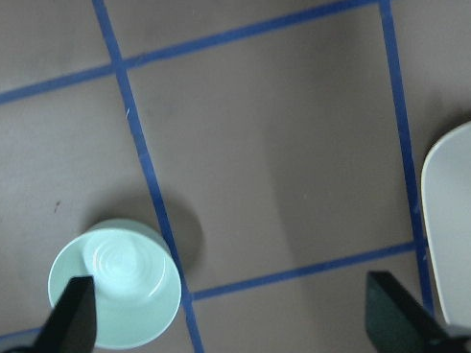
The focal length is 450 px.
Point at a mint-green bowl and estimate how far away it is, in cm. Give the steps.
Pixel: (123, 252)
Endpoints: (73, 240), (168, 326)
Span in the image = sqrt((168 - 73)^2 + (326 - 240)^2) = 128 px
Real span: about 11.8 cm
Depth = focal length * real span / span in the image = 450 * 11.8 / 128 = 41.5 cm
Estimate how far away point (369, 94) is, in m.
0.402
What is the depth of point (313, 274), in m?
0.443
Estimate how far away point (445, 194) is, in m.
0.413
